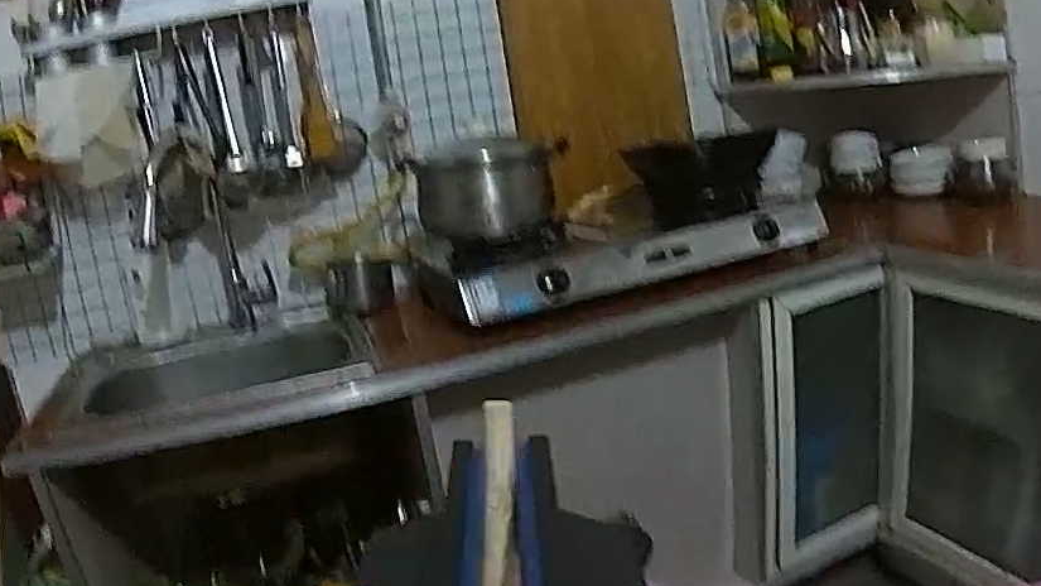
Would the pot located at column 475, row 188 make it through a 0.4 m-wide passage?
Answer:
Yes
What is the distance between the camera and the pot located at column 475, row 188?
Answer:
1.30 m
